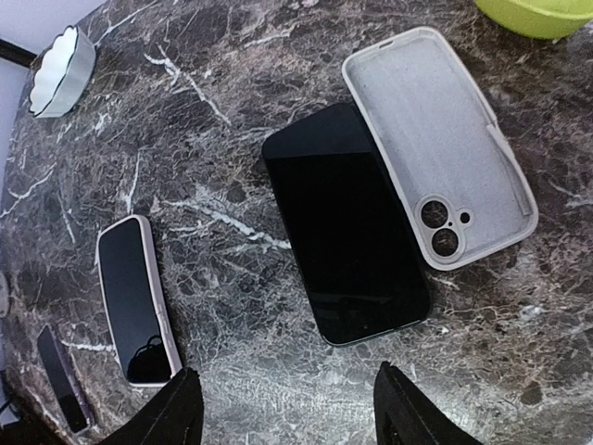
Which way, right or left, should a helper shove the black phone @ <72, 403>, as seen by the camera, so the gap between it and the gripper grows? left
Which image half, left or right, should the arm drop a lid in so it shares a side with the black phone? left
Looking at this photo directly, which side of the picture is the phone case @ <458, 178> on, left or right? right
